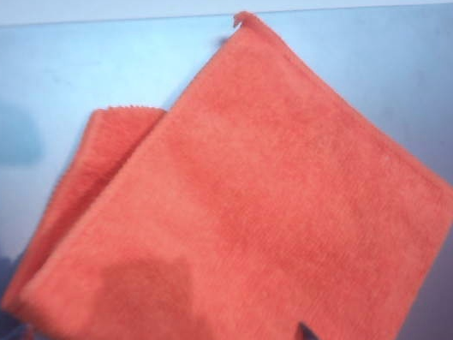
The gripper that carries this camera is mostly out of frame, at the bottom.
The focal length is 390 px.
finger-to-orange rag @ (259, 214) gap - 9.2 cm
